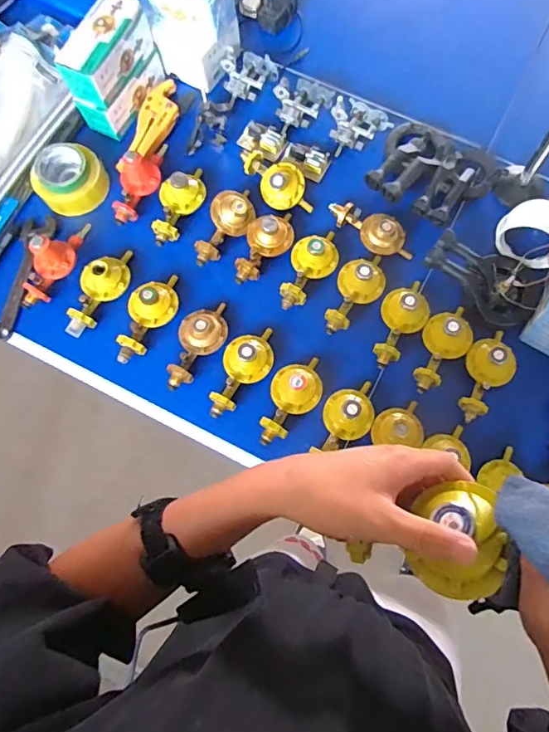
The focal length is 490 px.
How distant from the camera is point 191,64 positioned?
40.01 inches

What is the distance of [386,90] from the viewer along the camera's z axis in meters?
1.037

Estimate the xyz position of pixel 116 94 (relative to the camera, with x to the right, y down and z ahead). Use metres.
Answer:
(-0.298, -0.520, 0.962)

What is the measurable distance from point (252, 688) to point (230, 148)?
0.958 meters

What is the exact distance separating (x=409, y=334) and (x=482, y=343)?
129 mm

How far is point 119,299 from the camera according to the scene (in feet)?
2.959

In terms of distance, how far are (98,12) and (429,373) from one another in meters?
0.888

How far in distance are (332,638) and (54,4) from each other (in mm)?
1716

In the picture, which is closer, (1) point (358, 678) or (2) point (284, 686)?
(2) point (284, 686)

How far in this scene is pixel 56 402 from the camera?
1806 millimetres

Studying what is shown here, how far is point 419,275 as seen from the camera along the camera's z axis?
91.2 cm

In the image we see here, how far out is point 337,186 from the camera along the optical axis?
0.967 meters

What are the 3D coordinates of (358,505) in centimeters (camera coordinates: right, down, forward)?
(5.8, 9.5, 32.4)

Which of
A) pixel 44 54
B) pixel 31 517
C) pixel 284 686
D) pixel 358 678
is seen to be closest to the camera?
pixel 284 686

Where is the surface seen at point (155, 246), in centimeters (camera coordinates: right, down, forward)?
(-22.0, -22.6, 93.8)

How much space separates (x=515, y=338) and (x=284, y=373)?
43.8 centimetres

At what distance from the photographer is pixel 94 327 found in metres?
0.902

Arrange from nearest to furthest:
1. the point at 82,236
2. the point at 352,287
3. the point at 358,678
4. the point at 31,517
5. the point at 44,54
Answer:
the point at 358,678, the point at 352,287, the point at 82,236, the point at 44,54, the point at 31,517

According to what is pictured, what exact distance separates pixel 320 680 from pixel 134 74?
1.068 meters

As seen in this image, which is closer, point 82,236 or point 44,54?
point 82,236

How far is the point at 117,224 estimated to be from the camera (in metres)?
0.956

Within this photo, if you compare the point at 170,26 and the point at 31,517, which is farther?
the point at 31,517

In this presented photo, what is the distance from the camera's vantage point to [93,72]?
0.910 meters
